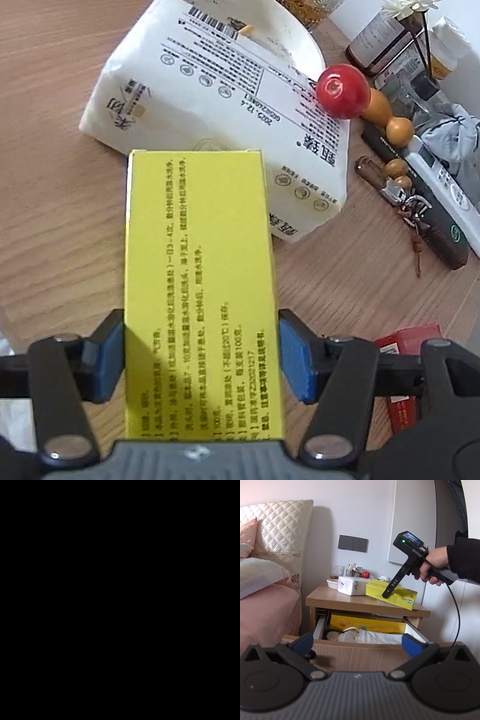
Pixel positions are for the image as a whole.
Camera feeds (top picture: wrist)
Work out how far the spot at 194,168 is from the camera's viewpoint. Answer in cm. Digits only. 13.1
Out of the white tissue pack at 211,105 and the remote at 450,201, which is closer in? white tissue pack
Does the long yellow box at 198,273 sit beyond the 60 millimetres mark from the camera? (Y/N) Y
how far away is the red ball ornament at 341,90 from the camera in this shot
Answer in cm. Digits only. 22.6
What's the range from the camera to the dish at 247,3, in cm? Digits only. 34.8
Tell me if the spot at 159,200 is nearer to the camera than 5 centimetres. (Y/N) N
